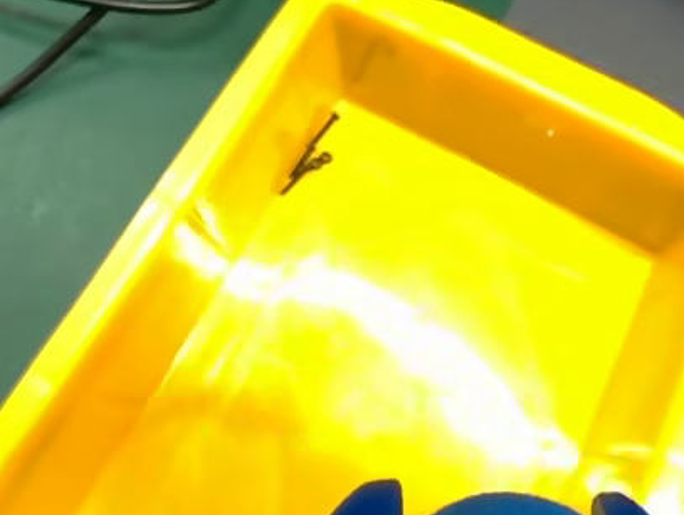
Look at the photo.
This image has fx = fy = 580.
Seen from the camera, the spot at pixel (103, 155) lies at a depth of 19.4 cm.
The distance from the camera to the spot at pixel (68, 66) comes out to 20.2 cm.
The spot at pixel (49, 79) lies at roughly 20.1 cm from the camera.
Between the spot at pixel (41, 5) and the spot at pixel (103, 155), the distance is 6.1 cm.
From the viewpoint of this photo, the spot at pixel (41, 5) is 20.7 cm away.
Relative to the camera, the spot at pixel (681, 12) sits at a depth of 19.0 cm.
Measured from the camera, the spot at pixel (66, 206) is 19.1 cm away.
